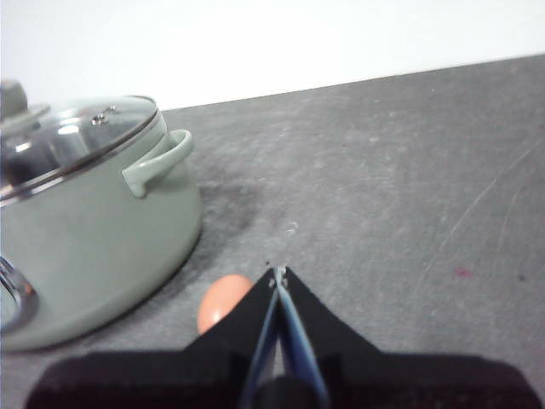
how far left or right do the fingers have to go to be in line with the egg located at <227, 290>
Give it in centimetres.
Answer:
3.7 cm left, approximately.
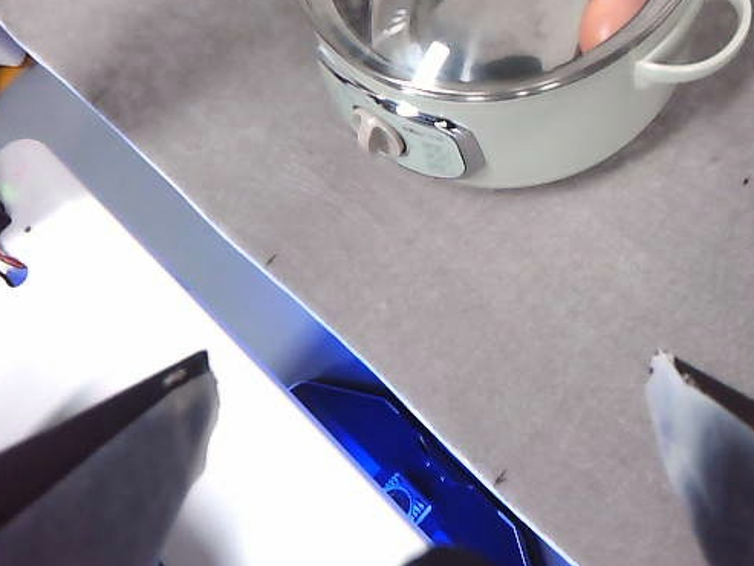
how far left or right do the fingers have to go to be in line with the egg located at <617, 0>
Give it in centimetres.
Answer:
11.0 cm right, approximately.
